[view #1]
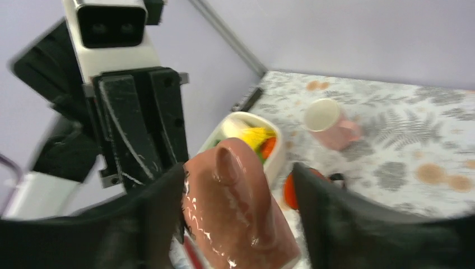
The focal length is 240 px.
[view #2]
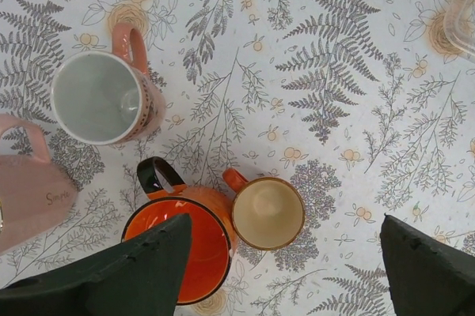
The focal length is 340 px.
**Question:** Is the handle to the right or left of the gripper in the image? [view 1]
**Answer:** right

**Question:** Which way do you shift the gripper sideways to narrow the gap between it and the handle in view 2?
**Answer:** left

